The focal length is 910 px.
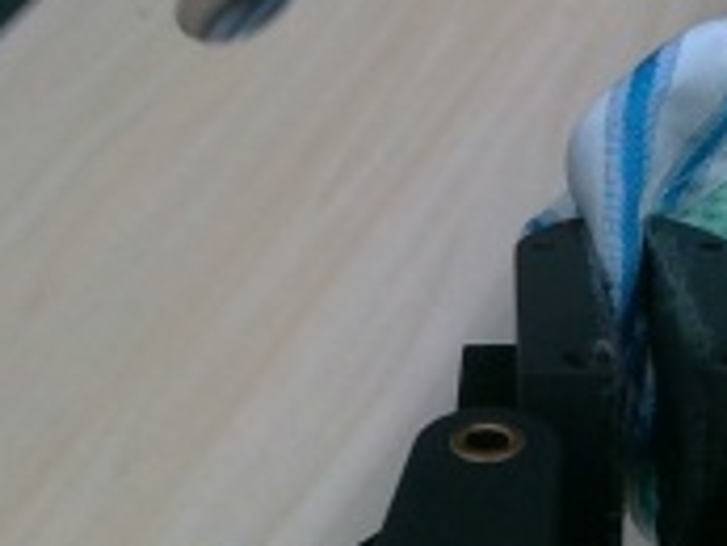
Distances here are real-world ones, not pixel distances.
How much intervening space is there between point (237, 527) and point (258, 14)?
19.7cm

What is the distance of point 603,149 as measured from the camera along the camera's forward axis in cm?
9.5

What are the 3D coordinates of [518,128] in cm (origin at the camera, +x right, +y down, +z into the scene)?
(5.1, -4.7, 28.9)

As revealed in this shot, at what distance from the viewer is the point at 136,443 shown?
0.917ft

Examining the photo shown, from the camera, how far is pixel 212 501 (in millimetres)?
262

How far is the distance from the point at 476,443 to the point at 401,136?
9.37 inches

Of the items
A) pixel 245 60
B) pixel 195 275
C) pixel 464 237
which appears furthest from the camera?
pixel 245 60

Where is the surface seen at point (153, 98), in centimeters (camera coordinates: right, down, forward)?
(-7.4, -6.4, 35.0)

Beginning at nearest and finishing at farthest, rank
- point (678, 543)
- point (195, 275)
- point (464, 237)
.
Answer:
point (678, 543), point (464, 237), point (195, 275)

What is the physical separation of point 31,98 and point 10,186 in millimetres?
41

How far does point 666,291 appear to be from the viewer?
0.085m

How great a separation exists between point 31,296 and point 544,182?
0.561ft

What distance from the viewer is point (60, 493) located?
0.280 metres

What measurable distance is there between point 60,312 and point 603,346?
0.860ft

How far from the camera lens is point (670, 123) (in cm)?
9.2

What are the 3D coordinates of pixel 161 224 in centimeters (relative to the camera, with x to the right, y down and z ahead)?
(-6.5, -1.6, 31.8)

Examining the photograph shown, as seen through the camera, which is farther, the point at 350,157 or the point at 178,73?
the point at 178,73

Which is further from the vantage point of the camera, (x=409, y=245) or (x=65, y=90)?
(x=65, y=90)

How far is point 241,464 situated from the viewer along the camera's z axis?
10.43 inches

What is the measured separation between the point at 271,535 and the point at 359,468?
0.028 metres

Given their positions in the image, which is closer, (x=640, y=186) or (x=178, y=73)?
(x=640, y=186)

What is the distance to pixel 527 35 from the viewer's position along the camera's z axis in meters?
0.306

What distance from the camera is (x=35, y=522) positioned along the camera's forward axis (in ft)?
0.913
